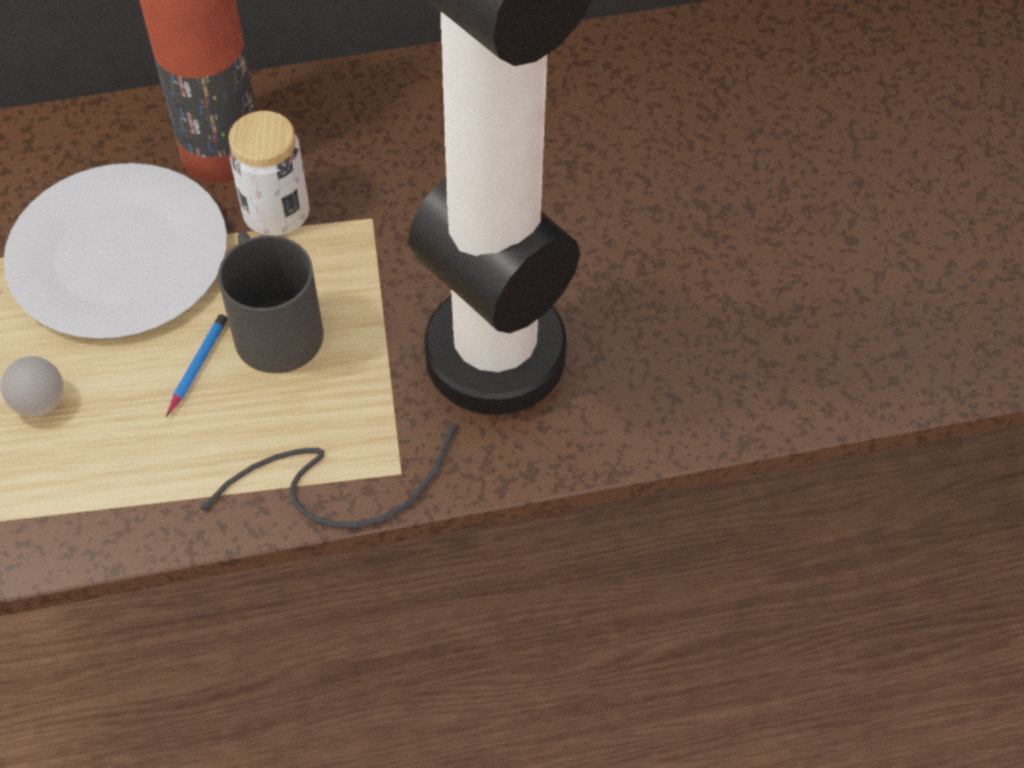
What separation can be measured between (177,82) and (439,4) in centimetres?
50.4

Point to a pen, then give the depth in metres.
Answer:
(197, 362), 1.540 metres

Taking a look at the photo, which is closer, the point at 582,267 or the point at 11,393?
the point at 11,393

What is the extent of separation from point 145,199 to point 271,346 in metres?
0.26

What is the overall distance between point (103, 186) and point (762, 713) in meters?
1.26

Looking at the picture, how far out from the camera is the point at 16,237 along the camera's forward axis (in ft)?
5.31

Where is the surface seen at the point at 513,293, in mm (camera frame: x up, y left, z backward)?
(77, -1, -1367)

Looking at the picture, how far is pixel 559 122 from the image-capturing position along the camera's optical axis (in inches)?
67.85

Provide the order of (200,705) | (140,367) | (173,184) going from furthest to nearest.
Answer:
(200,705), (173,184), (140,367)

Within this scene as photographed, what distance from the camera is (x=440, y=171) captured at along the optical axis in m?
1.69

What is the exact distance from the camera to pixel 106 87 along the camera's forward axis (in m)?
1.91

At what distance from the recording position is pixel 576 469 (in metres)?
1.49

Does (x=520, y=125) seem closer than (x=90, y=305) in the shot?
Yes

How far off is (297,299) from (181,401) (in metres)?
0.16

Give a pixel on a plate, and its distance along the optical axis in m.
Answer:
(115, 250), 1.623 m

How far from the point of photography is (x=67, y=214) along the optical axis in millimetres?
1643

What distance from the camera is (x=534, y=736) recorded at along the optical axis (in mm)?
2336

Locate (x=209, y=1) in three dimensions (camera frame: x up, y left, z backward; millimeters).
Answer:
(355, 281, -1485)

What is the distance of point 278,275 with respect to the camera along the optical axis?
1.55 metres
